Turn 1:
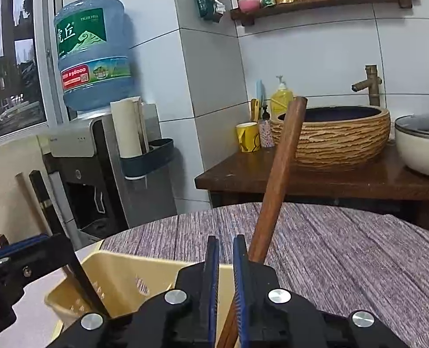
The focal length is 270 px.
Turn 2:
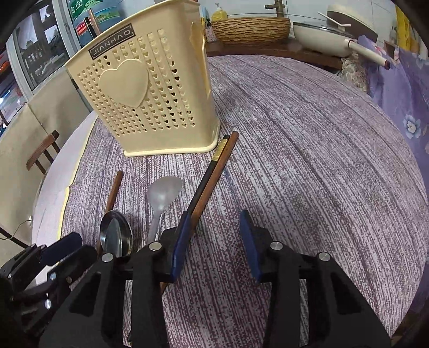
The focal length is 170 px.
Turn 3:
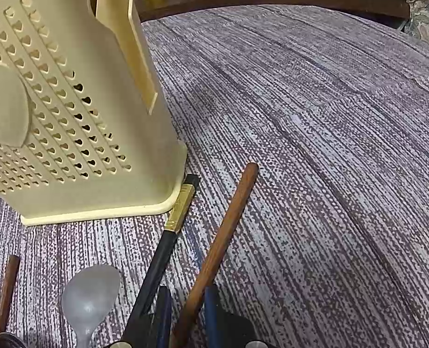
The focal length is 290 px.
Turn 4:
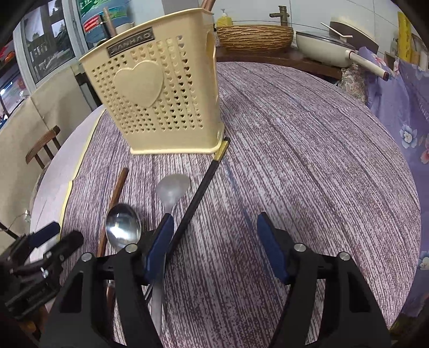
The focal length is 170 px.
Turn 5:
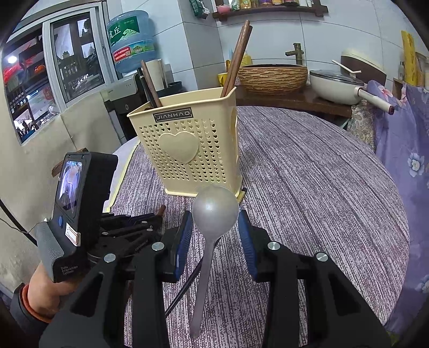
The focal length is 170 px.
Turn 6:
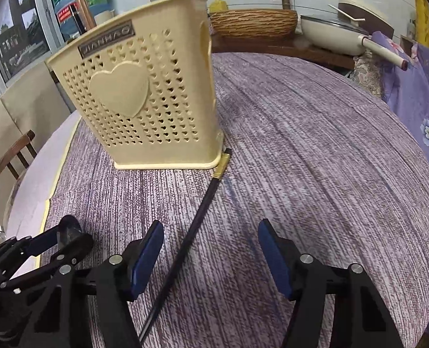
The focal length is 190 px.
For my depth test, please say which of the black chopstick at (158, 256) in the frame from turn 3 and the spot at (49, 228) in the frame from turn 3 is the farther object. the spot at (49, 228) in the frame from turn 3
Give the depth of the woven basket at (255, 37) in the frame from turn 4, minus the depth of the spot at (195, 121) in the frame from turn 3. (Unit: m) 0.268 metres
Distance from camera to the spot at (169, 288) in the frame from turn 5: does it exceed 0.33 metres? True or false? false
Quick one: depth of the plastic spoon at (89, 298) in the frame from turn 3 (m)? 0.131 metres
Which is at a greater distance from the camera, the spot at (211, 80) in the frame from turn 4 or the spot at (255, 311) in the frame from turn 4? the spot at (211, 80) in the frame from turn 4
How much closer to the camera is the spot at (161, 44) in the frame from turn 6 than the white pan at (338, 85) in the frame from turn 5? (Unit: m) 0.356 metres
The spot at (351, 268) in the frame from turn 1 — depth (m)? 0.335 metres
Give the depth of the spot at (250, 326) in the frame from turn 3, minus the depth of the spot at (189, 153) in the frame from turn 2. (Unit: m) -0.098 metres
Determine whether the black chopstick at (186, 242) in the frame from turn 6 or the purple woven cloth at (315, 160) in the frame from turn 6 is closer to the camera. the black chopstick
